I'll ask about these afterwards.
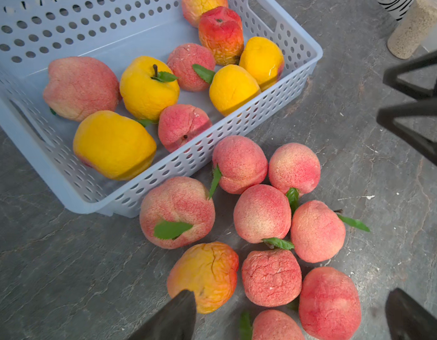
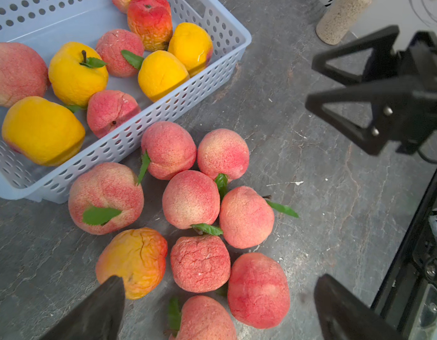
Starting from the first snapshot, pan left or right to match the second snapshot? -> right
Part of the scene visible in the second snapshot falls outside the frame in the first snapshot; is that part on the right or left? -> right
